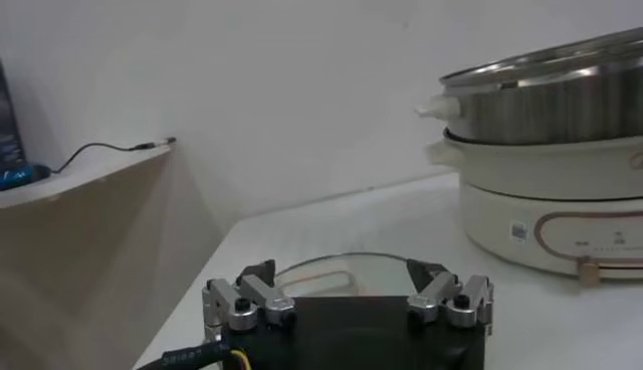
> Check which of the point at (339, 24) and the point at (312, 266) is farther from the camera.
That would be the point at (339, 24).
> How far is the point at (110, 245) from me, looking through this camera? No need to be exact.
32 inches.
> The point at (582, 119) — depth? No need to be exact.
The point at (582, 119) sits about 11 inches away.
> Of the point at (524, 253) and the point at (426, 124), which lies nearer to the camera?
The point at (524, 253) is closer.
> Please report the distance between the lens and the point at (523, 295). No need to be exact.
It's roughly 13 inches from the lens.
